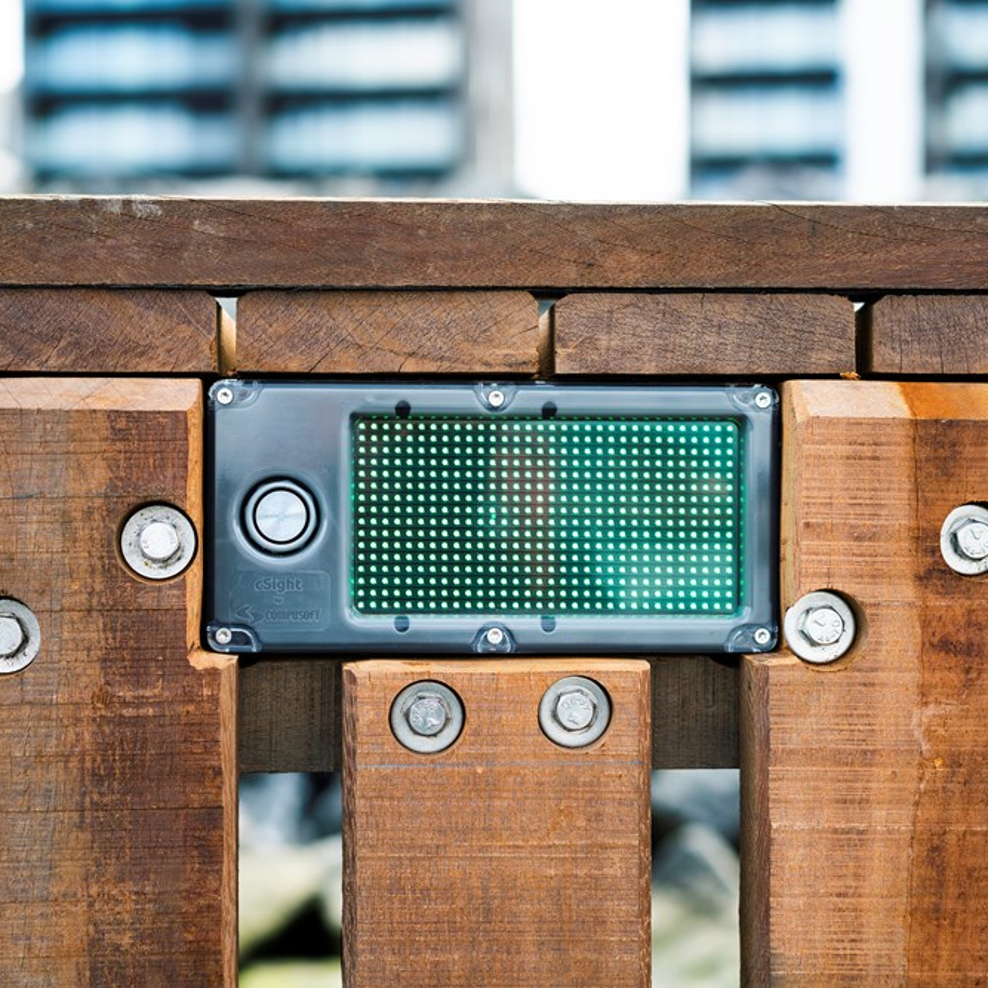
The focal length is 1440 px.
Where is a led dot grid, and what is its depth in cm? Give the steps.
Position in the image: (547, 516)
Edge pixels: (354, 513), (742, 516)
Span in the image = sqrt((742 - 354)**2 + (516 - 513)**2) = 388 px
Physical span ~ 19.4 cm
Depth = focal length * physical span / span in the image = 1440 * 19.4 / 388 = 72.0 cm
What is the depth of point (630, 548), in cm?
72.1
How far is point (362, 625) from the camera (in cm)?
71.3
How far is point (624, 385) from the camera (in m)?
0.720
